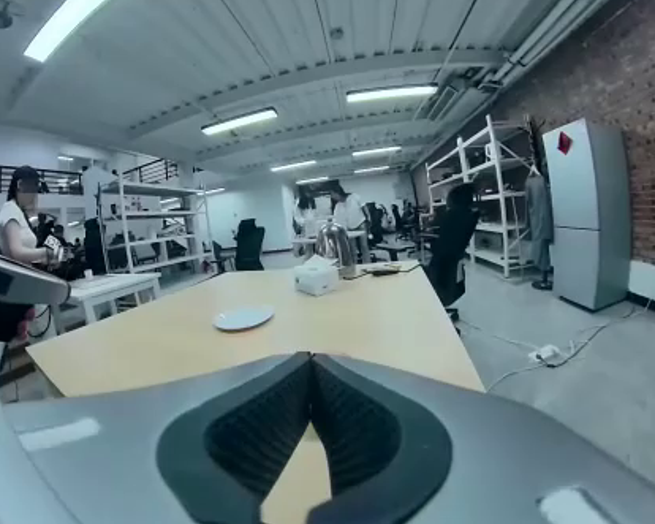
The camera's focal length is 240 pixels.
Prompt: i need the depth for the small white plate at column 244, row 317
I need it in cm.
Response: approx. 59.0 centimetres

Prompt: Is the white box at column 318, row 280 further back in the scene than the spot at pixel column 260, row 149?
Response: nope

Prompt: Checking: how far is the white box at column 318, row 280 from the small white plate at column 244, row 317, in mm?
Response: approx. 240 millimetres

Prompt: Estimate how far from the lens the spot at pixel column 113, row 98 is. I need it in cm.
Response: approx. 191.9 centimetres

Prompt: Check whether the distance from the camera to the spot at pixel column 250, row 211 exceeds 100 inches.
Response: yep

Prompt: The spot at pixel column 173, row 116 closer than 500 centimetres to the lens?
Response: yep

